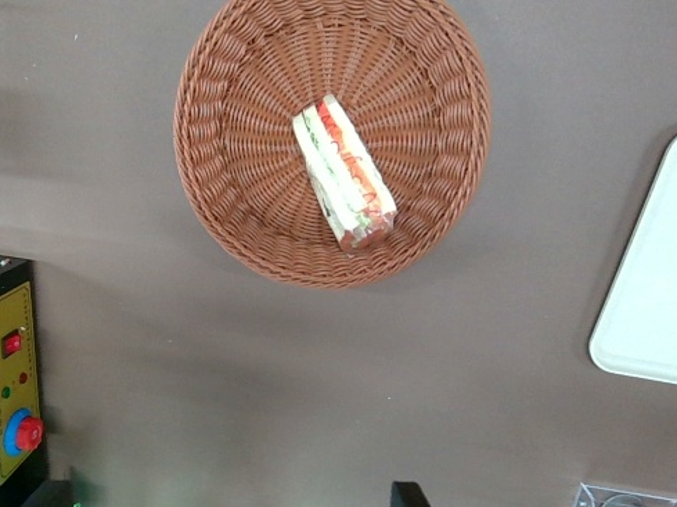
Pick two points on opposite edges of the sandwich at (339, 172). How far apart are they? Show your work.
True size: about 5.7 cm
Edge pixels: (313, 186), (370, 156)
Size in pixels = sqrt((370 - 313)^2 + (186 - 156)^2) = 64 px
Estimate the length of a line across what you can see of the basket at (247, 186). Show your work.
True size: about 29.3 cm
Edge pixels: (173, 132), (489, 132)
Size in pixels = 489 - 173 = 316 px
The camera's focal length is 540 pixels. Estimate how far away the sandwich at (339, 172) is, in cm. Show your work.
Distance from the camera = focal length * true size / size in pixels = 540 * 5.7 / 64 = 48.1 cm
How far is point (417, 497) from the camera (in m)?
0.135
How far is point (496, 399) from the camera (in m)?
0.634
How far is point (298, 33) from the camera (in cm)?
51.3
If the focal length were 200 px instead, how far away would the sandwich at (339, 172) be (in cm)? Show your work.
Distance from the camera = focal length * true size / size in pixels = 200 * 5.7 / 64 = 17.8 cm
